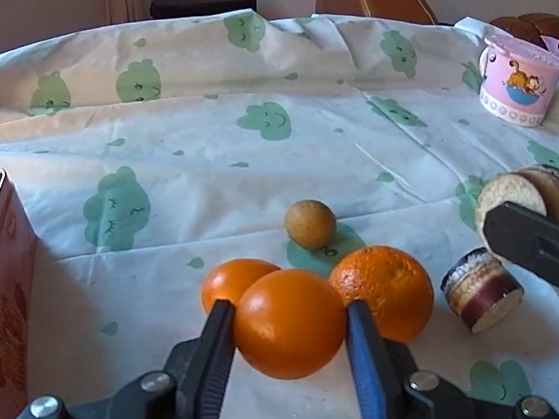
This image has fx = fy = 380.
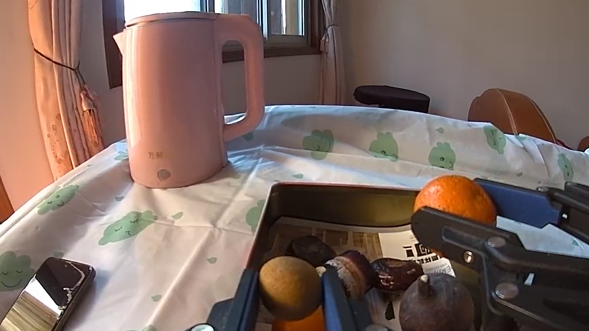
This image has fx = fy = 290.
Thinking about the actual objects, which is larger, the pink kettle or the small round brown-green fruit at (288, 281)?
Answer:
The pink kettle.
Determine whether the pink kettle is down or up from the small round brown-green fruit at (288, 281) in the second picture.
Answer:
Up.
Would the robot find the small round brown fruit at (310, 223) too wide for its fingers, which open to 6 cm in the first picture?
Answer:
No.
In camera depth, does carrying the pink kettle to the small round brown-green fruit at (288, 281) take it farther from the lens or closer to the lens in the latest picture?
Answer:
Closer.
